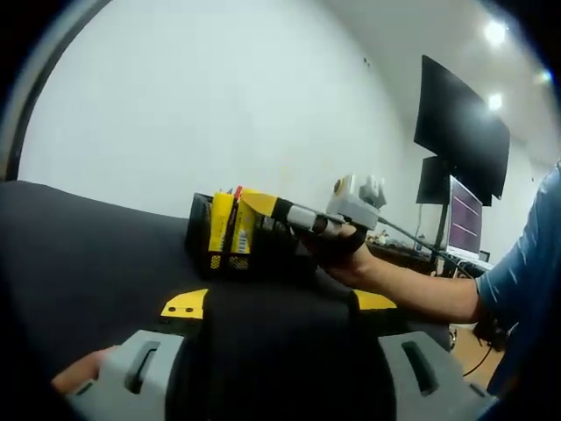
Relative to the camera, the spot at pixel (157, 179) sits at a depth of 46 centimetres.
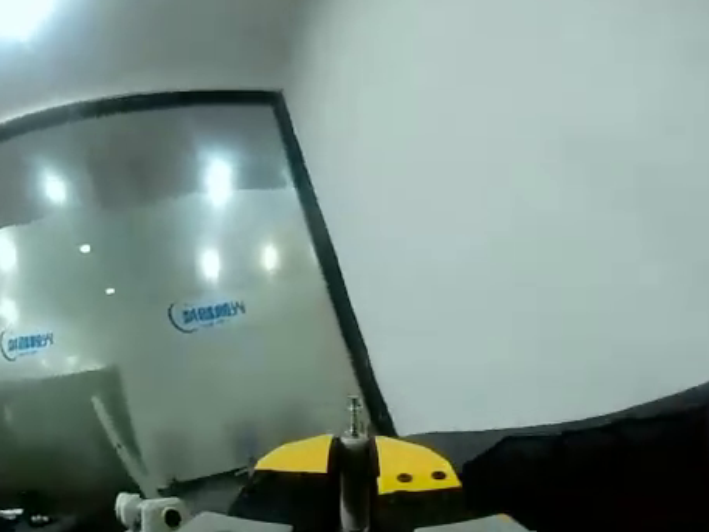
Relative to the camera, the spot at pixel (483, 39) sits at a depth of 52 centimetres.
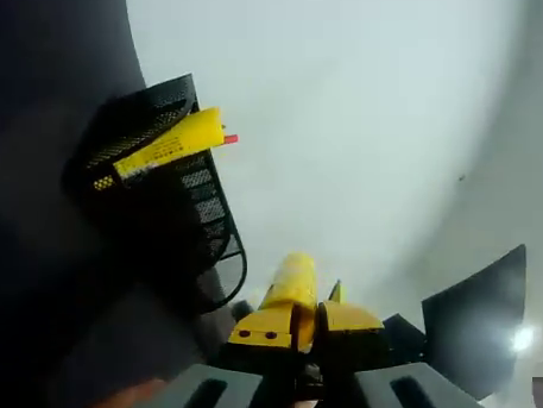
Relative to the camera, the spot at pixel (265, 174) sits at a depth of 74 centimetres.
